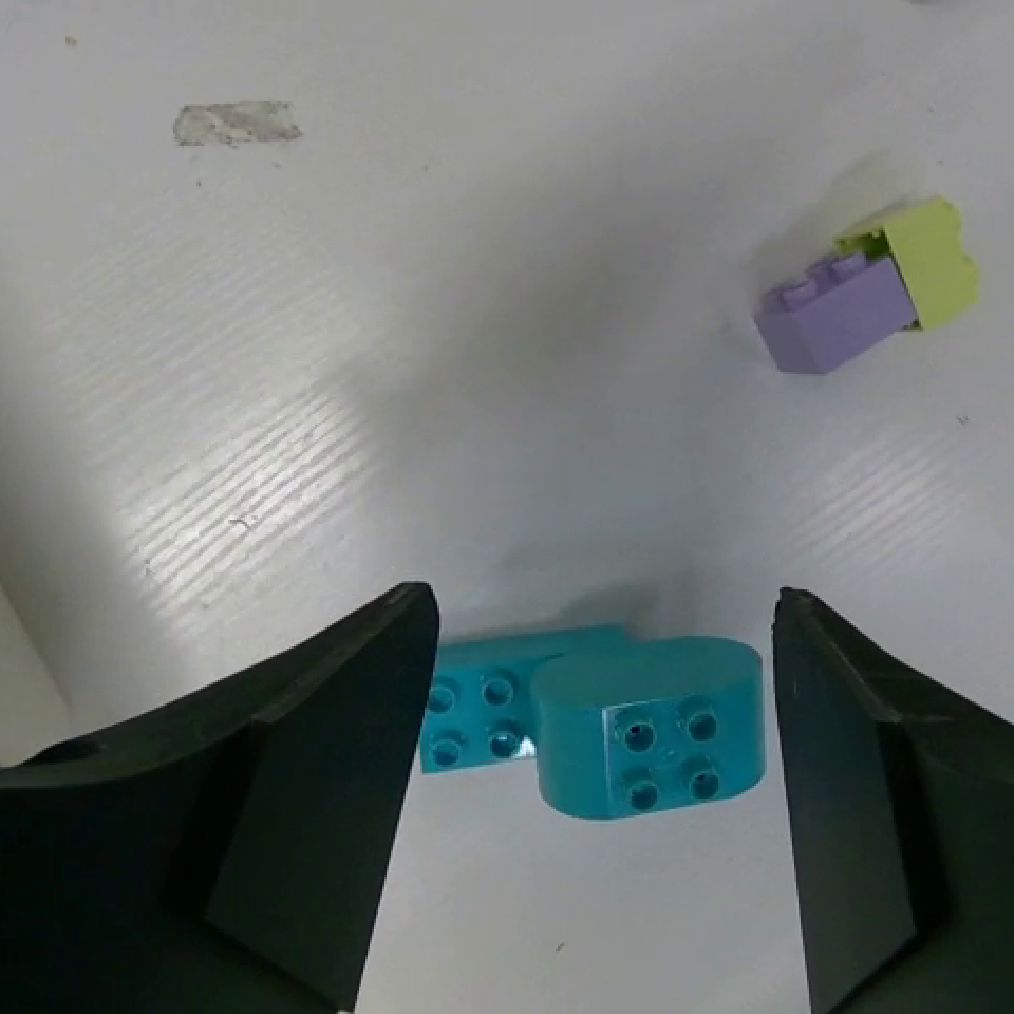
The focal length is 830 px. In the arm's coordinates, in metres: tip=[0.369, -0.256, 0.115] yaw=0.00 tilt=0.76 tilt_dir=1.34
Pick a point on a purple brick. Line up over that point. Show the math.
Purple brick: at (822, 317)
Going straight down, the gripper lands at: (534, 521)
Gap right in the image ≈ 0.074 m
Gap up in the image ≈ 0.059 m
Image right, in the arm's axes = (cos(yaw), sin(yaw)) = (cos(0.00), sin(0.00)) = (1.000, 0.000)
Image up, in the arm's axes = (-sin(yaw), cos(yaw)) = (0.000, 1.000)
Move = gap right × image right + gap up × image up = 0.074 × (1.000, 0.000) + 0.059 × (0.000, 1.000) = (0.074, 0.059) m
Goal = tip + move = (0.369, -0.256) + (0.074, 0.059) = (0.443, -0.197) m
Length of the move = √(0.074² + 0.059²) = 0.095 m
Lined up before the move (within 0.02 m)? 0.095 ≥ 0.02, so no
